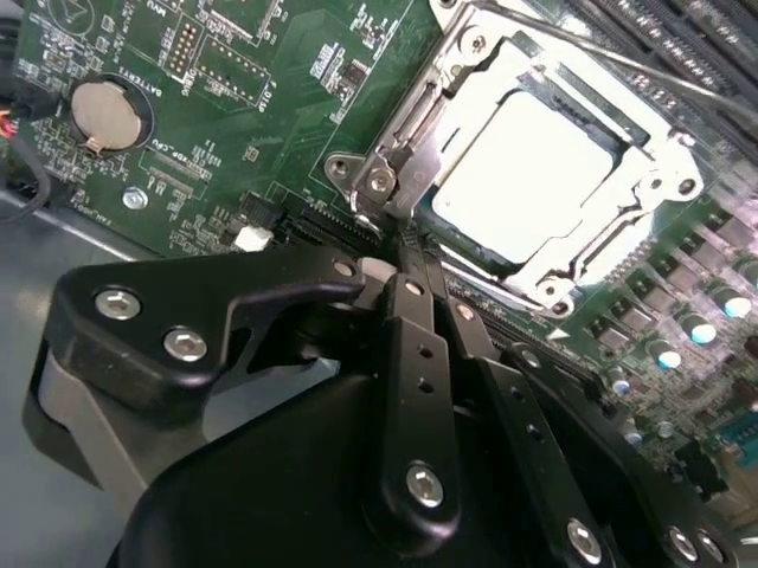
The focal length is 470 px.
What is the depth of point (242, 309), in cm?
8.5
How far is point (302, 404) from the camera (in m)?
0.08
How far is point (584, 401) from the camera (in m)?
0.11
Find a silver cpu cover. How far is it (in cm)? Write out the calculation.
Pixel: (527, 186)
Opposite edges: (458, 229), (594, 61)
Apparent size = √((594 − 458)² + (229 − 61)²) = 216 px
True size ≈ 6.0 cm
Depth = focal length × true size / apparent size = 470 × 6.0 / 216 = 13.1 cm
